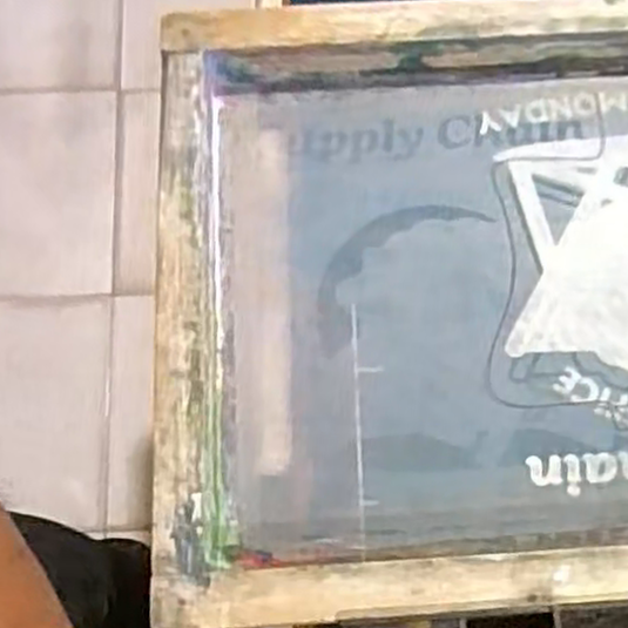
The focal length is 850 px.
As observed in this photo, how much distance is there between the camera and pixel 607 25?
691mm

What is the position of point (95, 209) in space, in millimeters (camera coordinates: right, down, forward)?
(-378, -172, 1617)

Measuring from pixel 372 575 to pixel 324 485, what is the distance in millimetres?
85

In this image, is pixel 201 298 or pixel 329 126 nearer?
pixel 201 298

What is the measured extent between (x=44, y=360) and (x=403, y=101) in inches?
37.71

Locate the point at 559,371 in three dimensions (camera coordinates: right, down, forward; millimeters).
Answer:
(180, 42, 606)

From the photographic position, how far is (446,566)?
1.714 feet

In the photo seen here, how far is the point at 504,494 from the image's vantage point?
573 mm

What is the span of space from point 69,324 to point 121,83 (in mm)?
569

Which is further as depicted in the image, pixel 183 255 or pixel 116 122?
pixel 116 122

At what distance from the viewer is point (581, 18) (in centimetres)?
69.1

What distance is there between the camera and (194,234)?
2.117 feet

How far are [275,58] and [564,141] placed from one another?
0.778 ft

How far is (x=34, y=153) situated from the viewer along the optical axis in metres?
1.673

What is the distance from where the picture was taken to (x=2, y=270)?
152.3 centimetres

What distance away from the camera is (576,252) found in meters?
0.643

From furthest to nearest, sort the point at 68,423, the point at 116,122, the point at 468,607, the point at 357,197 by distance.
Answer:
the point at 116,122, the point at 68,423, the point at 357,197, the point at 468,607

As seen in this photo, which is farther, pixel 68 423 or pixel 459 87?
pixel 68 423

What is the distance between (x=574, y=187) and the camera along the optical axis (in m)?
0.667

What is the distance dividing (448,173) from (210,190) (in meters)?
0.183

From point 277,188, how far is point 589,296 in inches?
10.10

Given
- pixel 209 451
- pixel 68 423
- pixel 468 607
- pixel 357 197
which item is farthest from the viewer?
pixel 68 423

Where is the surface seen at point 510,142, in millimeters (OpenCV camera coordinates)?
(157, -132, 690)
